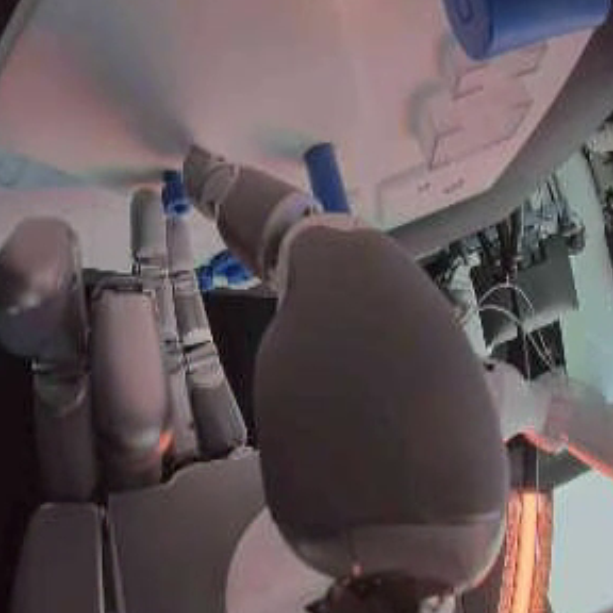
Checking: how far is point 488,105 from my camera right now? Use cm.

13.1

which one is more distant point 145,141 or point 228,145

point 228,145

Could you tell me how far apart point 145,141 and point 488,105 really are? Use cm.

17.7

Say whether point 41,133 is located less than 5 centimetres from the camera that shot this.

No.

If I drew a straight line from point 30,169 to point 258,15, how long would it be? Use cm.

11.0

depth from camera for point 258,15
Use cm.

7.2

